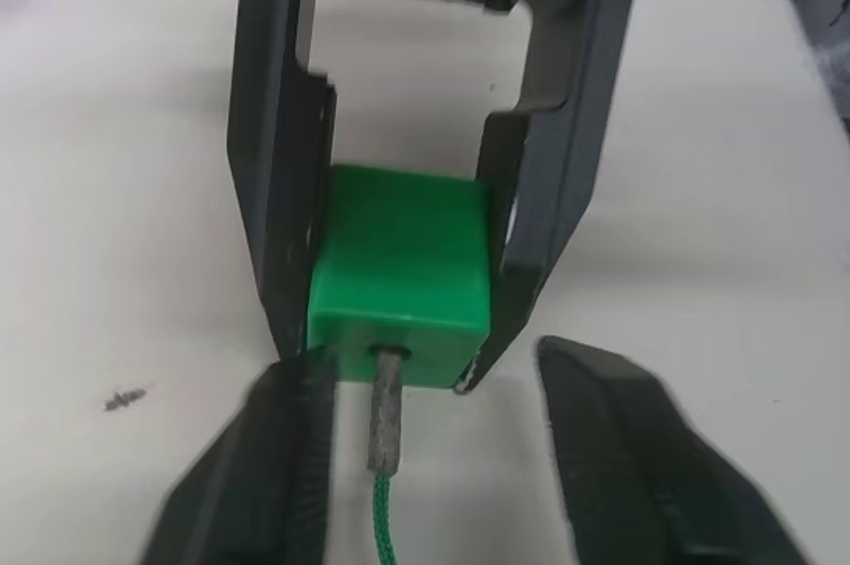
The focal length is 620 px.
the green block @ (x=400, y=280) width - 2.7 centimeters.
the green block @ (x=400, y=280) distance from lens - 9.5 centimeters.
